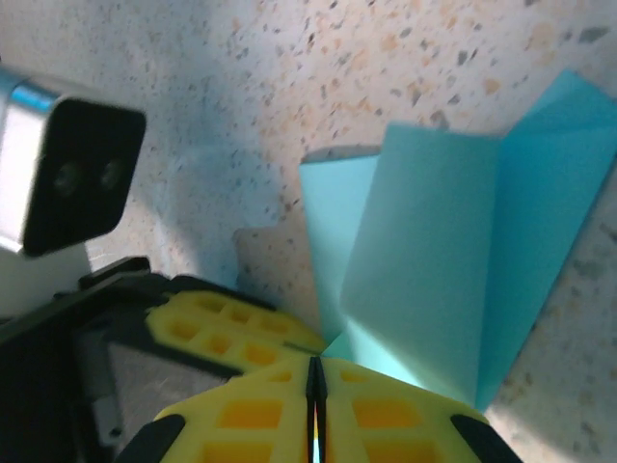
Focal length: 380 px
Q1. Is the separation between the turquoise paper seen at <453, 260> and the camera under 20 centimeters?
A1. Yes

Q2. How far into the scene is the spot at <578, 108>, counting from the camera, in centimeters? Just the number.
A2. 6.3

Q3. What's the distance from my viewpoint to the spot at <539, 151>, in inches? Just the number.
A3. 2.7

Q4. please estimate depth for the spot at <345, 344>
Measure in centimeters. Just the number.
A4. 11.8

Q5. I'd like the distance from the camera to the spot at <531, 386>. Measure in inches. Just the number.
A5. 3.1

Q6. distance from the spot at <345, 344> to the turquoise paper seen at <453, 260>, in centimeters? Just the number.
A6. 4.8

